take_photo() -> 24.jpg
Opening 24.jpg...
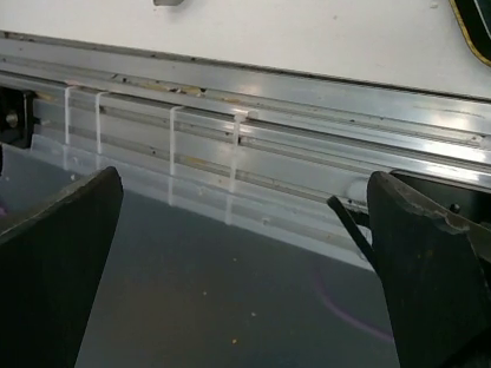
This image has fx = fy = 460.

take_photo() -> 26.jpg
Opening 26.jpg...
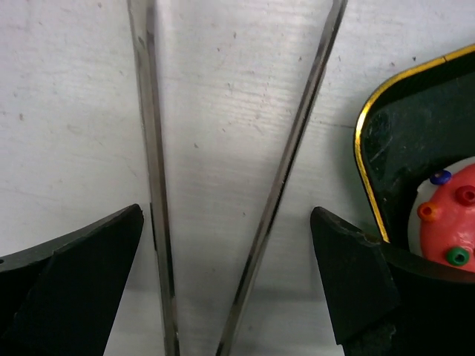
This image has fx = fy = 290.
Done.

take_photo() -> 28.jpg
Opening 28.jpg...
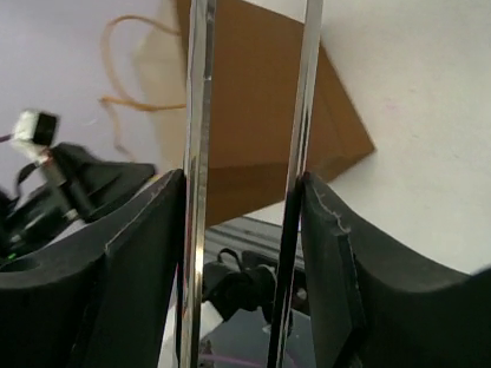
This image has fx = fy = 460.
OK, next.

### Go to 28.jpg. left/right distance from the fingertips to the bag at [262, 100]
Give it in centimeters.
right by 0.5cm

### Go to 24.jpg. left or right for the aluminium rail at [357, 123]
right

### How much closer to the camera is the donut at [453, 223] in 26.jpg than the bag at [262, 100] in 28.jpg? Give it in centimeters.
39.7cm

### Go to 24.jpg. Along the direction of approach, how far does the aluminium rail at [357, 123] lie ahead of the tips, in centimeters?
13.1cm

